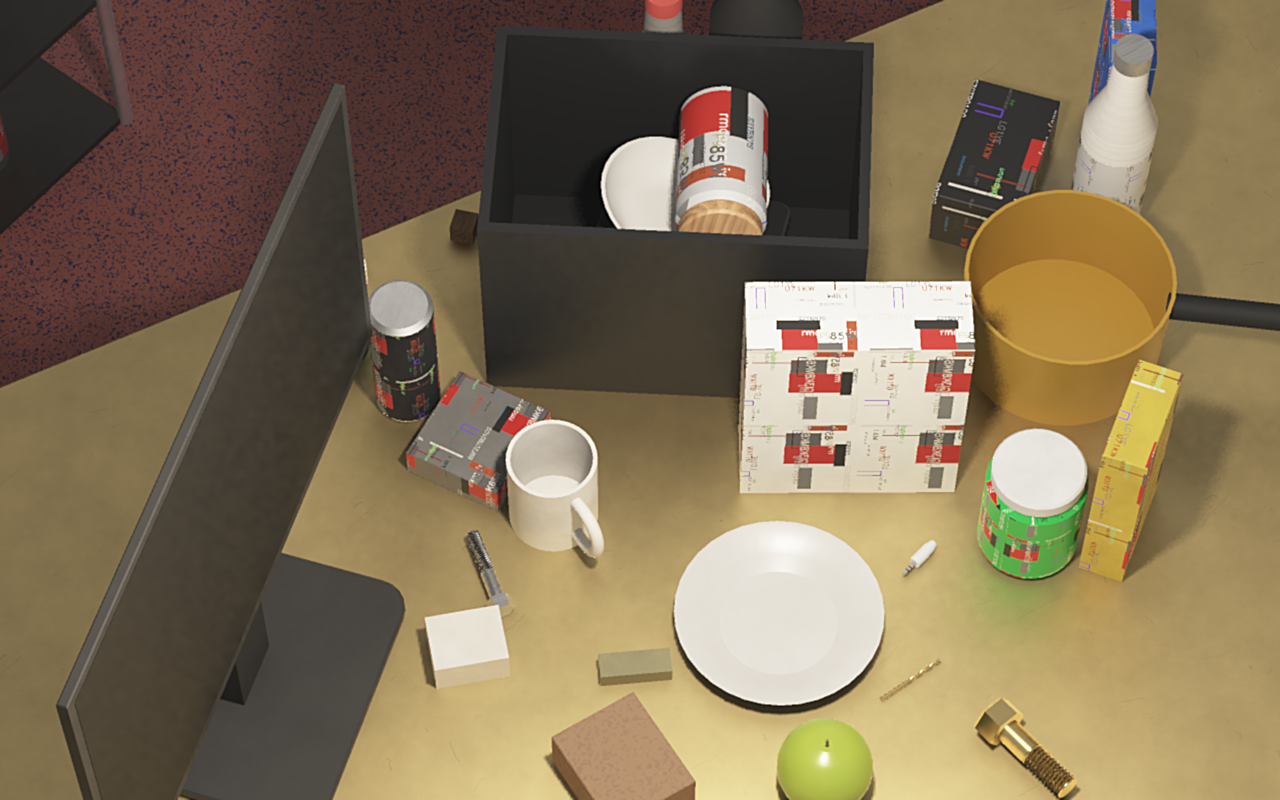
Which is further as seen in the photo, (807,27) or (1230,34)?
(807,27)

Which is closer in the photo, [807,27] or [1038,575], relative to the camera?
[1038,575]

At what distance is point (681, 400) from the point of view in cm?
291.8

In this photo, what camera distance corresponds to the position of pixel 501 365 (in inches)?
114.10

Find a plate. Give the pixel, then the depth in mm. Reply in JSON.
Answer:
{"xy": [779, 613], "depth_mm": 2807}

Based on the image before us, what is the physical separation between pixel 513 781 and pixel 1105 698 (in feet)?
1.519

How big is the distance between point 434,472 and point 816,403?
32.2cm

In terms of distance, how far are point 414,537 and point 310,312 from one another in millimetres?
302

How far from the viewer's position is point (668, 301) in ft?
9.208

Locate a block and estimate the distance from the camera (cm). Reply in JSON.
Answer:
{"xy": [464, 226], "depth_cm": 298.9}

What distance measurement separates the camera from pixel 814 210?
301.7 centimetres

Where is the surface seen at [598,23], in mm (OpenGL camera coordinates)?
(-49, 447, -4249)

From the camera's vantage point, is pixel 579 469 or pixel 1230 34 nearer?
pixel 579 469

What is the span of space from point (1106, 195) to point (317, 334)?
69.8cm

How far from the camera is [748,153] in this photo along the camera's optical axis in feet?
9.201

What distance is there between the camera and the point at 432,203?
161.72 inches

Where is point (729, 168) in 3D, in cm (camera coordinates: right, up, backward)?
(7.0, 18.0, -278.6)

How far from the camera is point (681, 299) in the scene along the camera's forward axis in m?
2.803

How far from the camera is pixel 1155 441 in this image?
2.696 meters
